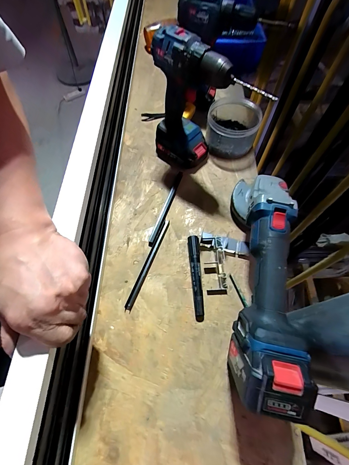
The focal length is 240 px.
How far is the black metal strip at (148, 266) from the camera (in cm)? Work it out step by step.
Opposite edges: (168, 220), (126, 311)
Real span across the view ≈ 18.2 cm
Span in pixels = √((168 - 126)² + (311 - 220)²) = 100 px
Depth = focal length · real span / span in pixels = 240 · 18.2 / 100 = 43.7 cm
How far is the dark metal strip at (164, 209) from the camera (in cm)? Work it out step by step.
Opposite edges: (182, 172), (150, 246)
Real span across the view ≈ 16.5 cm
Span in pixels = √((182 - 150)² + (246 - 172)²) = 81 px
Depth = focal length · real span / span in pixels = 240 · 16.5 / 81 = 48.9 cm
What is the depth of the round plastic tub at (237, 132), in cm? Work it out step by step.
Opposite edges: (235, 97), (235, 159)
Real span across the view ≈ 14.0 cm
Span in pixels = 159 - 97 = 62 px
Depth = focal length · real span / span in pixels = 240 · 14.0 / 62 = 54.2 cm
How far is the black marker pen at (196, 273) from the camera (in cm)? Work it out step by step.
Opposite edges: (192, 235), (199, 322)
Real span across the view ≈ 15.1 cm
Span in pixels = √((199 - 192)² + (322 - 235)²) = 87 px
Depth = focal length · real span / span in pixels = 240 · 15.1 / 87 = 41.7 cm
